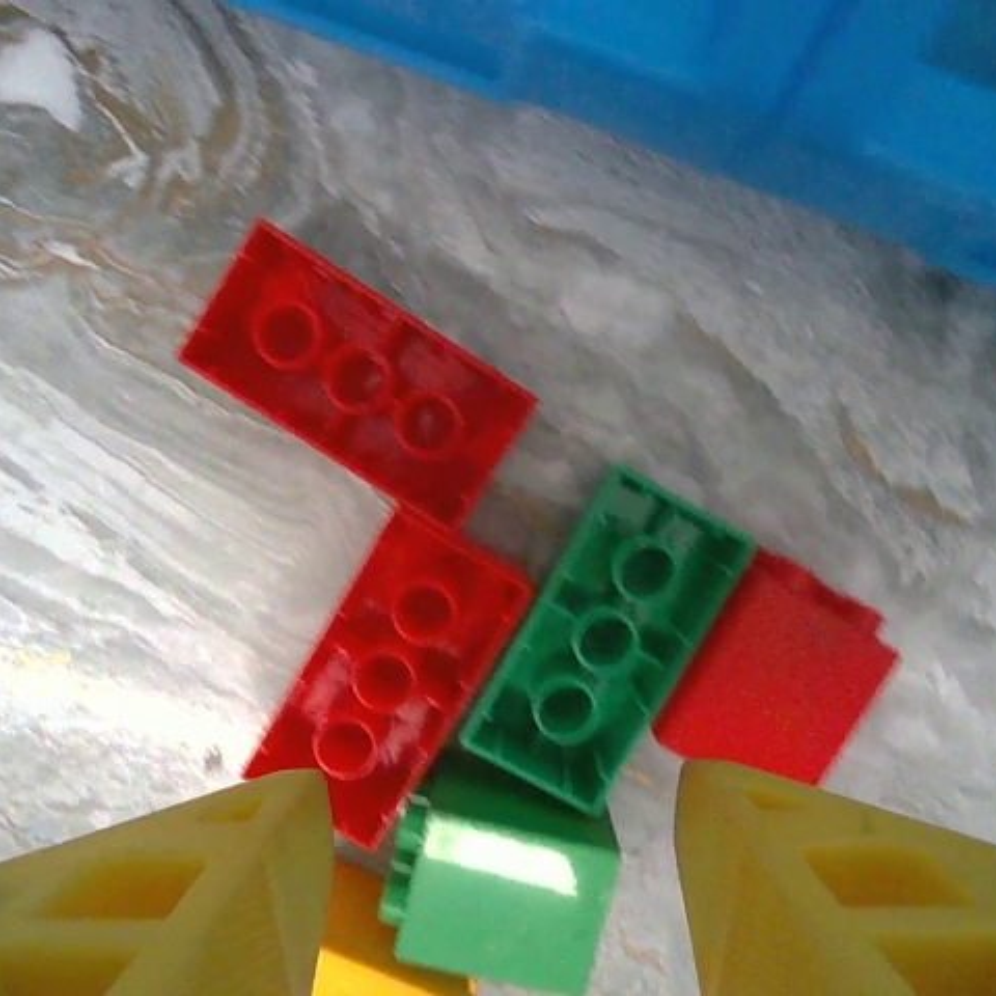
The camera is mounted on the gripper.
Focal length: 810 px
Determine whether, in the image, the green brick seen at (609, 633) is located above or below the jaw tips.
above

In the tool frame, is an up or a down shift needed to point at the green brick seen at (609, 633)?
down

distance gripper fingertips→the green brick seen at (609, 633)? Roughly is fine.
7 centimeters

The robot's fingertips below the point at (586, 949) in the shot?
no

